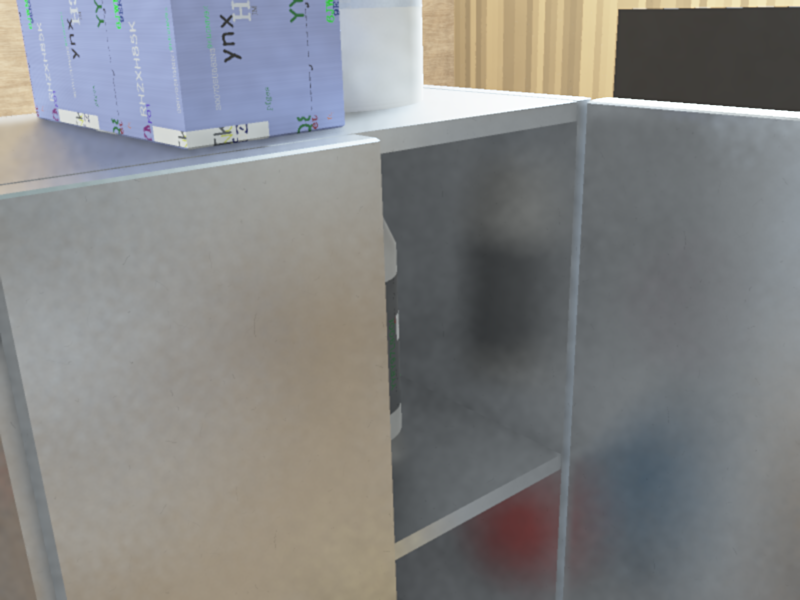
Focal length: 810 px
| relative depth the surface at (606, 28) wrt the surface at (737, 339) | 305.4 cm |
| the surface at (269, 577) distance to camera | 28.3 cm |
| the surface at (606, 28) → the surface at (737, 339) length | 334.1 cm |
| depth order the surface at (657, 94) vs the surface at (244, 122) - farther | the surface at (657, 94) |
| the surface at (775, 490) camera range | 32.4 cm |
